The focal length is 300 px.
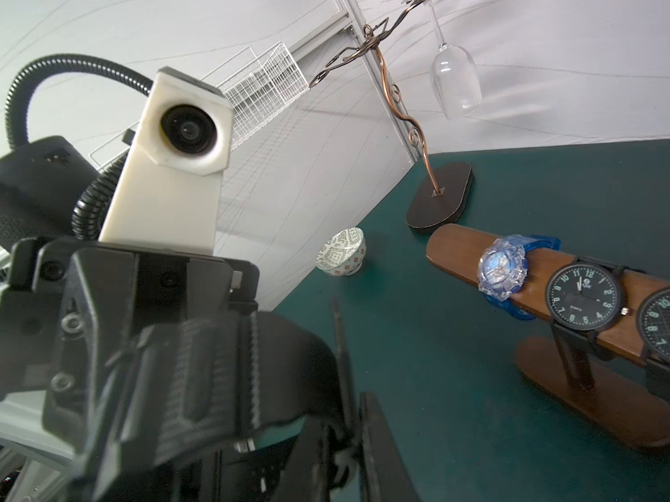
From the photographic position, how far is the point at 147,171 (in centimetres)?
13.3

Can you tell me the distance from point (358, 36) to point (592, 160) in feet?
1.771

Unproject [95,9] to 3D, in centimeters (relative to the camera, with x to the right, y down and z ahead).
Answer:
(-40.8, -38.3, 50.0)

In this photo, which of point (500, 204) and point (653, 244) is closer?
point (653, 244)

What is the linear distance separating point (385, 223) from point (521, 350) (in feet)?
1.408

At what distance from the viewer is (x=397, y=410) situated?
1.231 ft

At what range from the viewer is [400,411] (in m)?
0.371

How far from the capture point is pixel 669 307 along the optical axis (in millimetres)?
153

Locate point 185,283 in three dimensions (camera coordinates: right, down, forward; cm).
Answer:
(-6.4, 1.3, 13.0)

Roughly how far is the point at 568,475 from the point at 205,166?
0.353 meters

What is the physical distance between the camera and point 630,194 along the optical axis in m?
0.403

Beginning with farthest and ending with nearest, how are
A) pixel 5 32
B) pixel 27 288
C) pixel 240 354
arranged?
pixel 5 32 → pixel 27 288 → pixel 240 354

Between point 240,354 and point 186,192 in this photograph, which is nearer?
point 240,354

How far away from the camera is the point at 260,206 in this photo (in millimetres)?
705

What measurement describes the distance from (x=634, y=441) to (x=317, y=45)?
756 mm

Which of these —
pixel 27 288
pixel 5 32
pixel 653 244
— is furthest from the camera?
pixel 5 32

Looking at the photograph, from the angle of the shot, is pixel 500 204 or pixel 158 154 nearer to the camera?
pixel 158 154

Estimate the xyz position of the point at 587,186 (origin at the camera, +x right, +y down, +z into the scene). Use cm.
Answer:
(39.3, -9.3, 45.3)

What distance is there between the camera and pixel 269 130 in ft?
2.217

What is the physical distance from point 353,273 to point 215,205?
503mm

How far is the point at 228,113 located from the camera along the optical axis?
0.141m

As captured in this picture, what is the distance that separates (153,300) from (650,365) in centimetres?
24.3

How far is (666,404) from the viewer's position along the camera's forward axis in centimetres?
23.8
